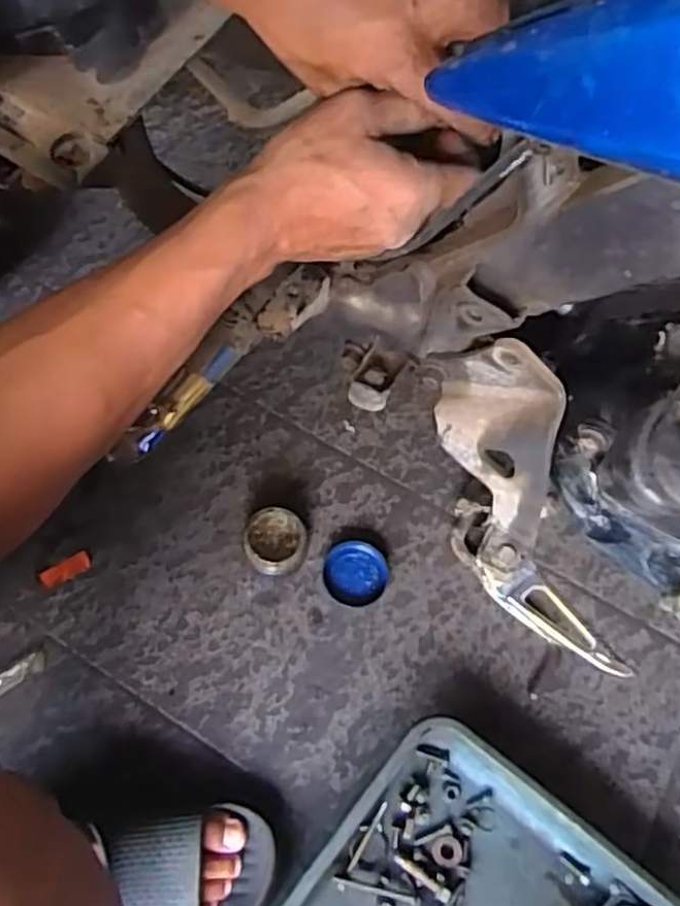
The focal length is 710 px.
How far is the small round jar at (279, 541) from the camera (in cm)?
65.8
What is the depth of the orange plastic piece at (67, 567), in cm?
66.7
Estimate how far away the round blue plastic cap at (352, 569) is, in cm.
66.3
